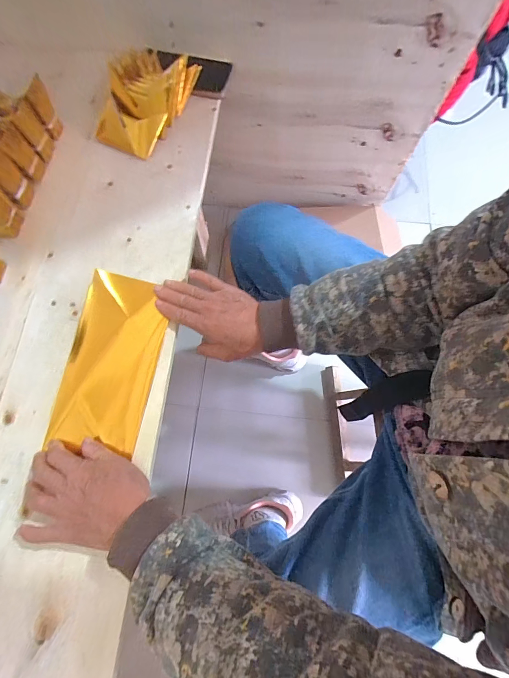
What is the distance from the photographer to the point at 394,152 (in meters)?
0.75

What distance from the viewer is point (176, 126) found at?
0.52 meters

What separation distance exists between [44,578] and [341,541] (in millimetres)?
323

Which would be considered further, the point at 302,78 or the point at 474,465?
the point at 302,78

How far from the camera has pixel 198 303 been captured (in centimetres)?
40.9

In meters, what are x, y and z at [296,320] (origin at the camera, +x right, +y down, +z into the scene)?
(0.047, -0.020, 0.356)

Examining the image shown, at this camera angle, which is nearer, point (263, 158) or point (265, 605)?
point (265, 605)

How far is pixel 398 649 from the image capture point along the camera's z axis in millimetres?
192

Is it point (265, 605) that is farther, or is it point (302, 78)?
point (302, 78)

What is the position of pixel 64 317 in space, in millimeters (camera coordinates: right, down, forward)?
(-254, -29, 427)

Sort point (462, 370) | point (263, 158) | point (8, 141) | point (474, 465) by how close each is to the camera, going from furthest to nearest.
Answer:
point (263, 158)
point (8, 141)
point (462, 370)
point (474, 465)

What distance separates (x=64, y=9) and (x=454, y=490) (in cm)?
88.1

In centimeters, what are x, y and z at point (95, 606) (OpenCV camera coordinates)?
(-16.6, 27.8, 33.2)

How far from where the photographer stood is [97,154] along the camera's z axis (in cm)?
50.4

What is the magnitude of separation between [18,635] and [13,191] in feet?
1.75

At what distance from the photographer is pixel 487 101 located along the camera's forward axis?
33.04 inches

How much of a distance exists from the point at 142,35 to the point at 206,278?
0.51 metres

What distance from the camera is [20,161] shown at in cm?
45.4

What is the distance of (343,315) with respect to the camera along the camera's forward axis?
34.7 cm

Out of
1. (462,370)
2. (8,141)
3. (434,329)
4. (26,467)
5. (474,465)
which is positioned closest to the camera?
(474,465)

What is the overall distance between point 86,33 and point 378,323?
0.75m

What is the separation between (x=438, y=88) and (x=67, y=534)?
2.995ft

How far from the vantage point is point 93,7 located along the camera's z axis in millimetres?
546
